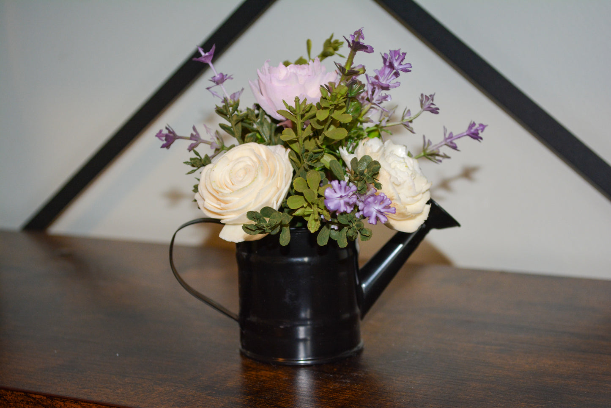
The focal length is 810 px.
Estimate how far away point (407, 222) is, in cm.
48.8
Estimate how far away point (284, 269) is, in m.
0.508
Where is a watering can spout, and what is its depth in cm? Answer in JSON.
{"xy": [396, 257], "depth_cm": 55.1}
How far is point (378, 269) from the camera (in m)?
0.551
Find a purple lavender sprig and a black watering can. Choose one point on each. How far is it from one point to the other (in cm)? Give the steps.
Purple lavender sprig: pixel (193, 138), depth ≈ 52.1 cm
Black watering can: pixel (309, 292), depth ≈ 51.1 cm
Gap across the image ≈ 12.4 cm
Depth gap = 52.1 - 51.1 = 1.0 cm
Distance = √(gap across the image² + depth gap²) = √(12.4² + 1.0²) = 12.4 cm
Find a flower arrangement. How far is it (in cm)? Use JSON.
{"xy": [315, 151], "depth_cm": 48.5}
